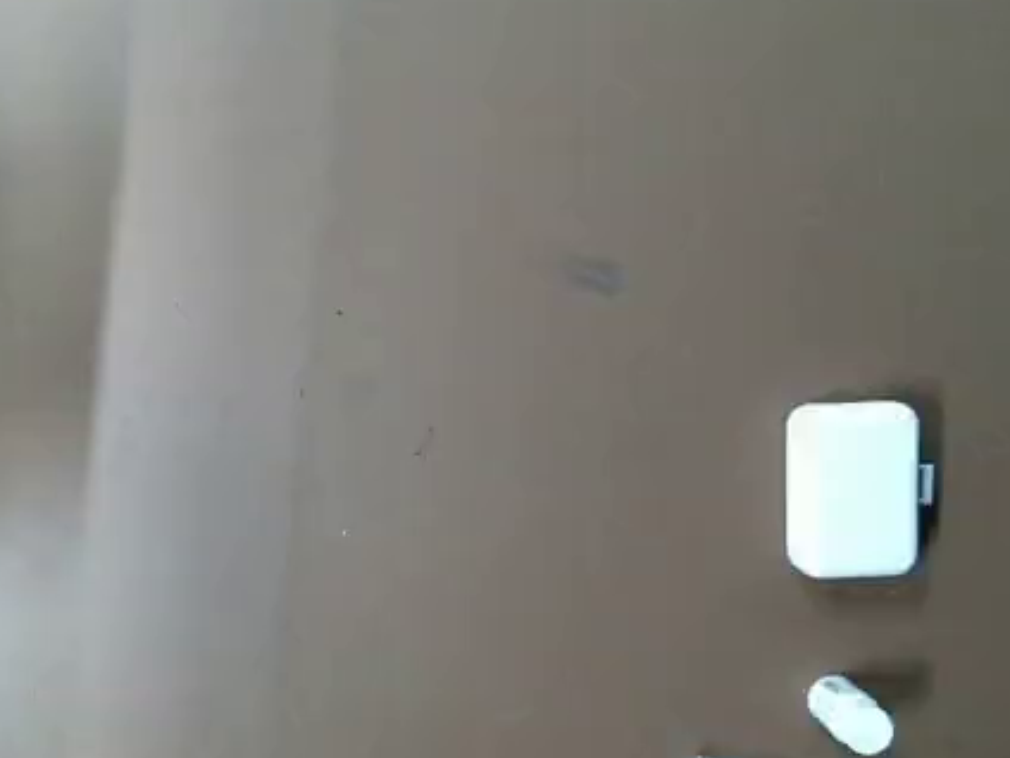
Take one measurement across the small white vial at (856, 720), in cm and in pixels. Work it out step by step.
True size ≈ 6.0 cm
Edge pixels: (817, 681), (886, 750)
Size in the image = √((886 − 817)² + (750 − 681)²) = 98 px
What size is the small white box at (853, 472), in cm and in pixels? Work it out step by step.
True size ≈ 10.7 cm
Edge pixels: (853, 404), (853, 578)
Size in the image = 578 − 404 = 174 px
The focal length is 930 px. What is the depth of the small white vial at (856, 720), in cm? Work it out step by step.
Distance from the camera = focal length × true size ÷ size in the image = 930 × 6.0 ÷ 98 = 56.9 cm
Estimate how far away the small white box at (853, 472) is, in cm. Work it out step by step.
Distance from the camera = focal length × true size ÷ size in the image = 930 × 10.7 ÷ 174 = 57.2 cm
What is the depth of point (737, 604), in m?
0.604
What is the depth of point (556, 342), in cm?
58.6
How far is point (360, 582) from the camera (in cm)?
60.3
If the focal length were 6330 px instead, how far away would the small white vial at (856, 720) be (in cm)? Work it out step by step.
Distance from the camera = focal length × true size ÷ size in the image = 6330 × 6.0 ÷ 98 = 387.6 cm
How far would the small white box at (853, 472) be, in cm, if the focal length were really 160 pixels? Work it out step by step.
Distance from the camera = focal length × true size ÷ size in the image = 160 × 10.7 ÷ 174 = 9.8 cm
